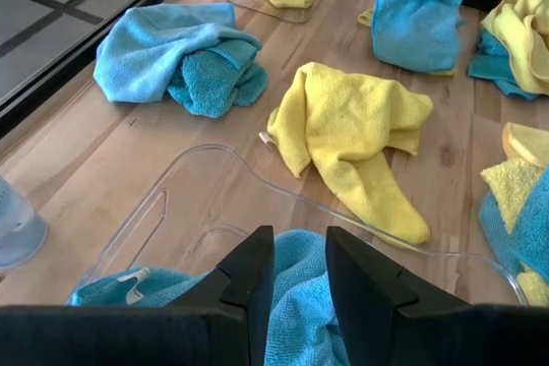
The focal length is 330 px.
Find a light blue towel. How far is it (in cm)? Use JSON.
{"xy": [415, 24], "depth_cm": 48.8}
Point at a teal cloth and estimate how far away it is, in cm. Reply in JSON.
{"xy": [304, 336], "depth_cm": 23.7}
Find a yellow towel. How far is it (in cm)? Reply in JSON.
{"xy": [345, 115], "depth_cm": 38.2}
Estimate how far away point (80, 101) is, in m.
0.394
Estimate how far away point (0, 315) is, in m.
0.034
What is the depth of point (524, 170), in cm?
34.6
